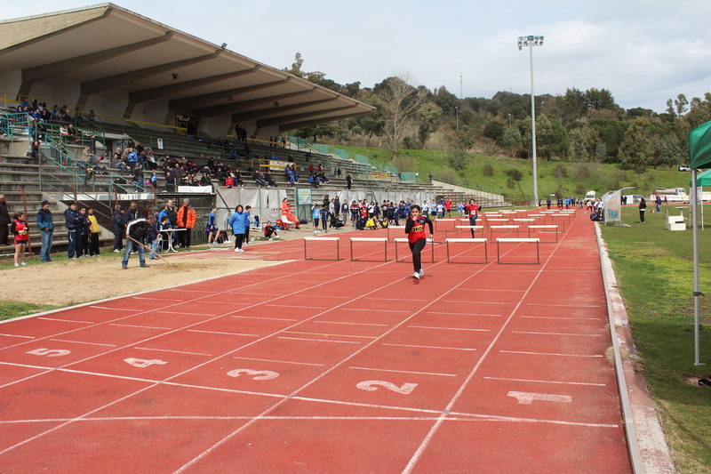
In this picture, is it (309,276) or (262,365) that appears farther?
(309,276)

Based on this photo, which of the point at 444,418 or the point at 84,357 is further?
the point at 84,357

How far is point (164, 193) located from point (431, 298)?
50.8ft

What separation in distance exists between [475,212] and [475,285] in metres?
12.5

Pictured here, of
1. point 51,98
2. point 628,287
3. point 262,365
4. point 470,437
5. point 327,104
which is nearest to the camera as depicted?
point 470,437

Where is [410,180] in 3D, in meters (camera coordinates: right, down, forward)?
(6.29, -6.44, 61.81)

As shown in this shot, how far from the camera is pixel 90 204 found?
20688 mm

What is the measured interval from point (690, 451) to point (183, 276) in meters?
12.4

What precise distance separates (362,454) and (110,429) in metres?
2.37

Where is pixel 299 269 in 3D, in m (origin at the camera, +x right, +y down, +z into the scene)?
(-1.64, 0.93, 15.64)

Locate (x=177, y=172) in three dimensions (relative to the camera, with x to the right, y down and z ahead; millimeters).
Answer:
(-8968, -3265, 27047)

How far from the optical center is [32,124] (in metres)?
24.0

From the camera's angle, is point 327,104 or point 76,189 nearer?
point 76,189

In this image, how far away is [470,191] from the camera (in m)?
69.7

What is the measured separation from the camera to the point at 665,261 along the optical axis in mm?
15656

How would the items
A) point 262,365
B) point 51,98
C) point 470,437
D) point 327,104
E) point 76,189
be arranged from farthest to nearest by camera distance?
point 327,104 → point 51,98 → point 76,189 → point 262,365 → point 470,437

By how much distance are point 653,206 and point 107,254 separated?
6069cm

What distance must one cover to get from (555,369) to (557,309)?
11.4 feet

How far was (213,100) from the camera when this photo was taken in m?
41.0

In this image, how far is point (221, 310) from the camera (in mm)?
9984

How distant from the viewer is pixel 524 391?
5.60 m

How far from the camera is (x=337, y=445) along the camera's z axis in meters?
4.48

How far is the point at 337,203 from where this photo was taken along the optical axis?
34219 millimetres
